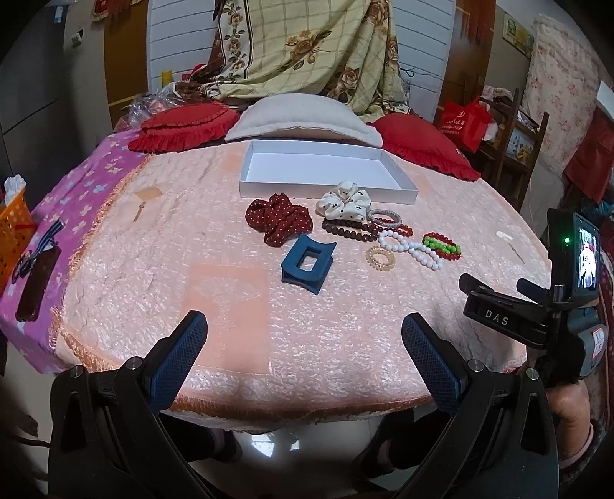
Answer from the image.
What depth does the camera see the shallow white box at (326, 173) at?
48cm
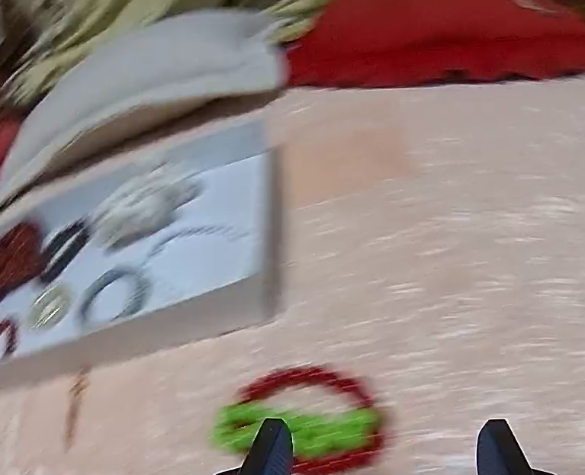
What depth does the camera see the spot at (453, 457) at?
16cm
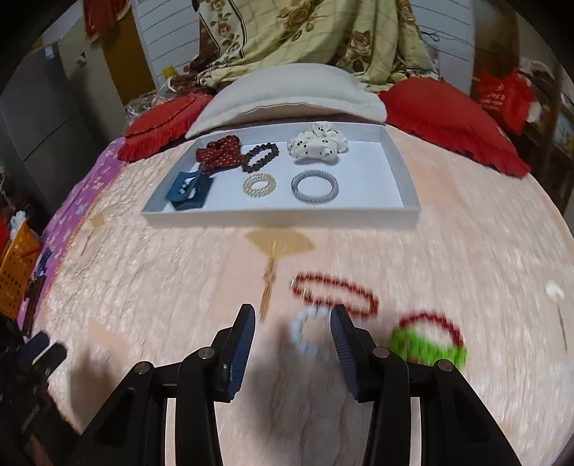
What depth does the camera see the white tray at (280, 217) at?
22cm
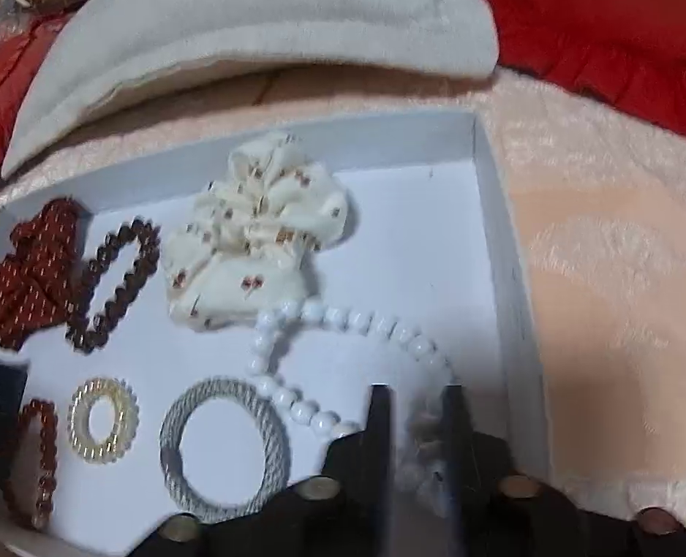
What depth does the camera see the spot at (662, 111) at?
21cm
